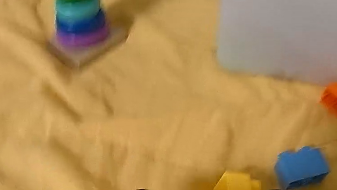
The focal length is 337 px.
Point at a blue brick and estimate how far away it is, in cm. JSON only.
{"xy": [301, 168], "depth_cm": 20.3}
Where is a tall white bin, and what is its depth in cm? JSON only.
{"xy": [321, 3], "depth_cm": 21.2}
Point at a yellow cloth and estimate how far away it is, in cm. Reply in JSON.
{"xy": [73, 142], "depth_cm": 21.1}
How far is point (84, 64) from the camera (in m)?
0.269
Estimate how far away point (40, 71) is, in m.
0.256
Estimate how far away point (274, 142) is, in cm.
22.7
